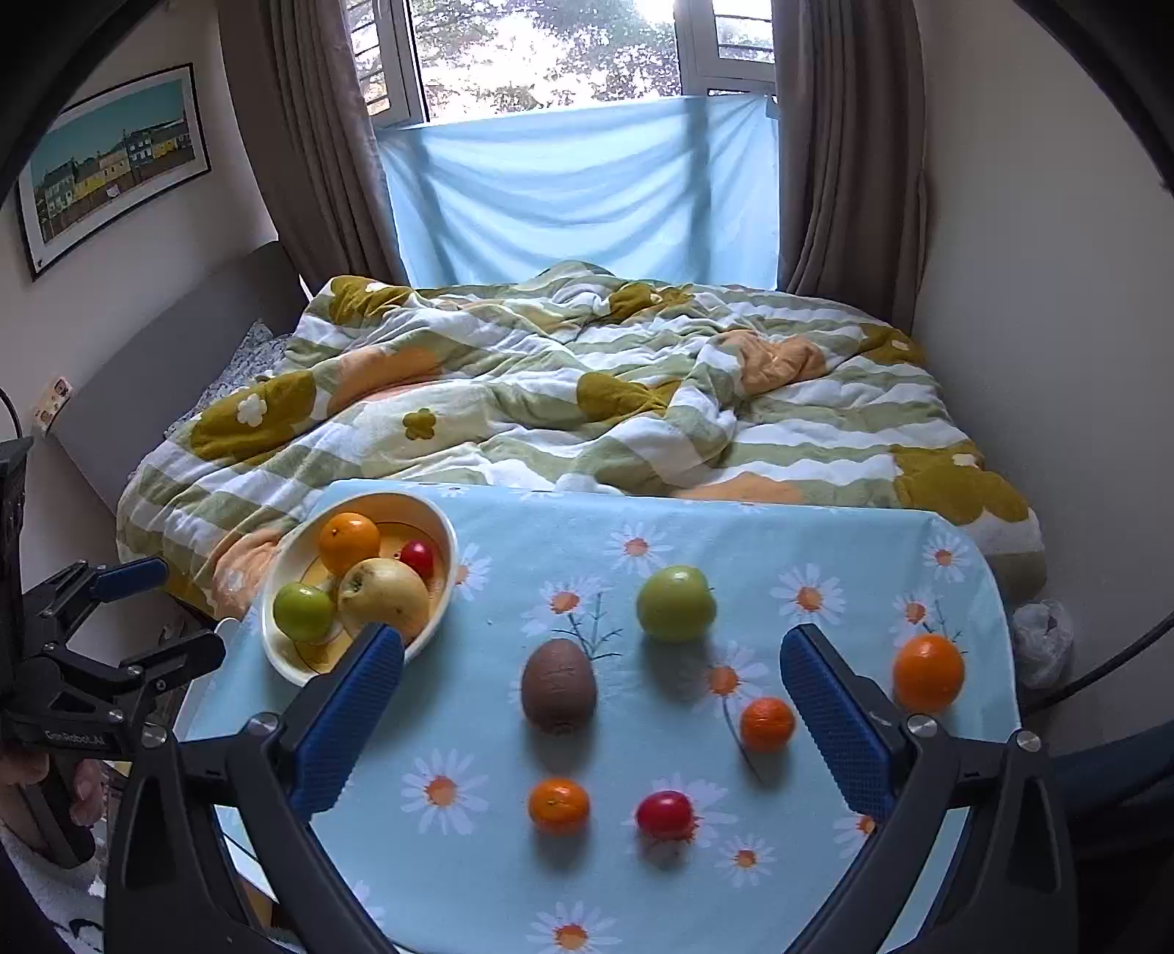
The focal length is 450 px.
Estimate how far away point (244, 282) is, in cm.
106.4
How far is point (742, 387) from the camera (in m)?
0.79
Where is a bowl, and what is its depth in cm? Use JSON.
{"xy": [401, 514], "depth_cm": 40.1}
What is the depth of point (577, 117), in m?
1.02
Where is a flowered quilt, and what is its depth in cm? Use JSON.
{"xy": [577, 376], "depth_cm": 79.7}
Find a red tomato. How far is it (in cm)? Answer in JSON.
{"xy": [666, 813], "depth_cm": 21.0}
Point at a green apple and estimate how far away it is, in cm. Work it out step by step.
Position in the image: (674, 604)
Endpoints: (660, 569), (688, 641)
Apparent span = √((688 - 660)² + (641 - 569)²) = 77 px
Real span ≈ 5.3 cm
Depth = focal length · real span / apparent span = 450 · 5.3 / 77 = 31.0 cm
